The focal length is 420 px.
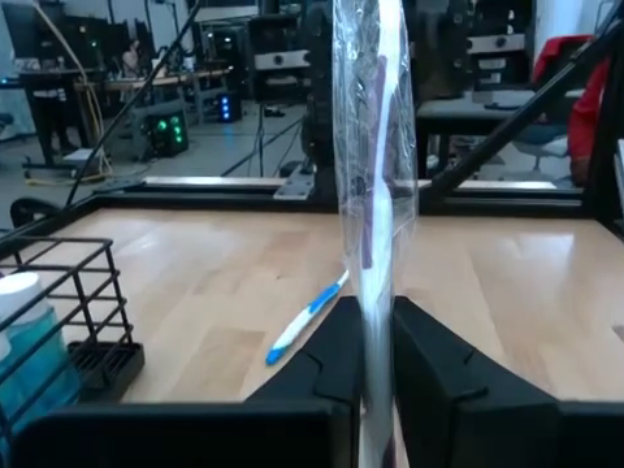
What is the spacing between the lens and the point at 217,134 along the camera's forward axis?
4772 millimetres

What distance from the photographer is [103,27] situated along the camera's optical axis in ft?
13.44

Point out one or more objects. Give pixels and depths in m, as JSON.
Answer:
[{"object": "plastic-wrapped toothbrush", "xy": [369, 155], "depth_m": 0.104}]

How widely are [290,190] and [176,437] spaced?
0.61 metres

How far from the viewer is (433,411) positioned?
0.212 ft

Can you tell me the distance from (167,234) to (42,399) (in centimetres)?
34.6

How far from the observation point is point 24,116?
164.56 inches

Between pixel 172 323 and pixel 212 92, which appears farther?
pixel 212 92

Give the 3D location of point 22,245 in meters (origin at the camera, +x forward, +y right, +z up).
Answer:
(0.529, -0.355, -0.014)

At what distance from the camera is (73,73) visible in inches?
149.55

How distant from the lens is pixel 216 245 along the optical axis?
52.1 centimetres

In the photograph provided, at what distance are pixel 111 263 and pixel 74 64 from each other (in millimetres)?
4373

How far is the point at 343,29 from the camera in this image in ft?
0.37

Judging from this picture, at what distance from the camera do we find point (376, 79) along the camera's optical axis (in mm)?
107

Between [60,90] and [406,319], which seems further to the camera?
[60,90]

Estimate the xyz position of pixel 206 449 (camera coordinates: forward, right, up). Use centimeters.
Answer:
(3.6, -0.9, -1.9)

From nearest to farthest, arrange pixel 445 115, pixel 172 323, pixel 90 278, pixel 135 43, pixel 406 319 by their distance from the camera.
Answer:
1. pixel 406 319
2. pixel 172 323
3. pixel 90 278
4. pixel 445 115
5. pixel 135 43

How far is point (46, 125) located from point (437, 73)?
439.7 centimetres
